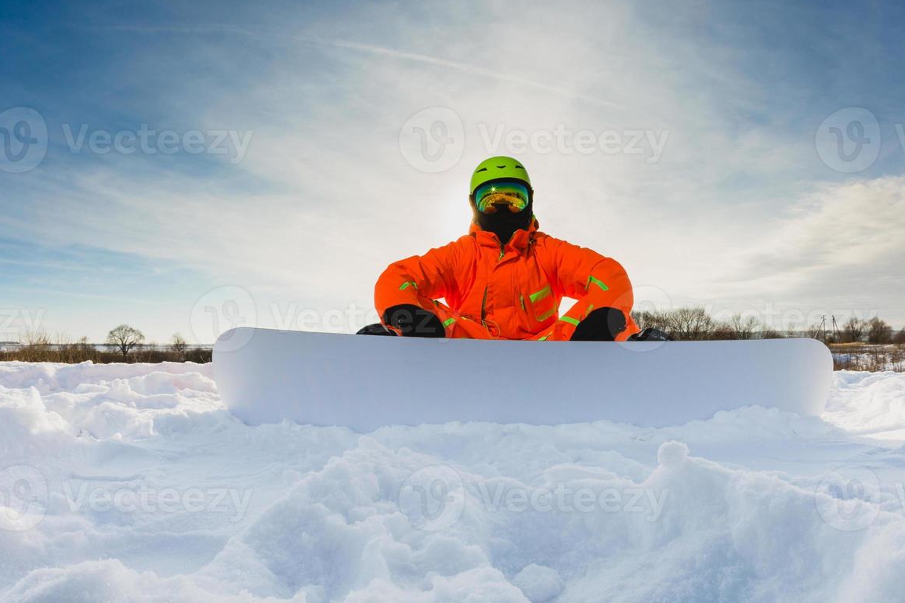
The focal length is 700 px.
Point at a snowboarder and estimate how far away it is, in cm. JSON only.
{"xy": [507, 276], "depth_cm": 212.6}
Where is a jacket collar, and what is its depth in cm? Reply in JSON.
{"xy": [496, 243], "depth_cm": 215.1}
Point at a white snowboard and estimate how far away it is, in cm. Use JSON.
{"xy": [509, 379], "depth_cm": 174.7}
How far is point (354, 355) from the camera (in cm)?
176.4
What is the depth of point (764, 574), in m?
0.94
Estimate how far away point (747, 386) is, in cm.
189.7
